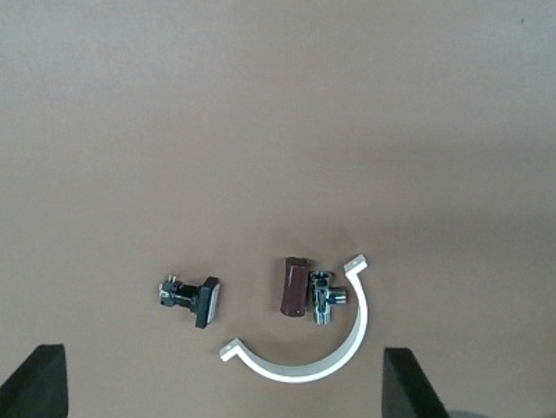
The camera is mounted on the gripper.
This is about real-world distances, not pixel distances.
<question>Give an estimate of the distance between the point at [114, 220] and the point at [265, 408].</question>
<answer>0.290 m</answer>
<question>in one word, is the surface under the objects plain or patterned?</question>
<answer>plain</answer>
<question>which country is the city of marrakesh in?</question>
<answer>morocco</answer>
<question>How far do you reckon the point at [416, 254] is from the table at [223, 411]?</question>
<answer>0.297 m</answer>
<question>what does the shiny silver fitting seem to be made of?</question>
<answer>it looks like it's made of shiny metal.</answer>
<question>What depth would a depth sensor at the camera report for the point at [416, 254]?</question>
<answer>0.622 m</answer>
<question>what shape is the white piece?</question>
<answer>a curved arc, roughly a half circle</answer>
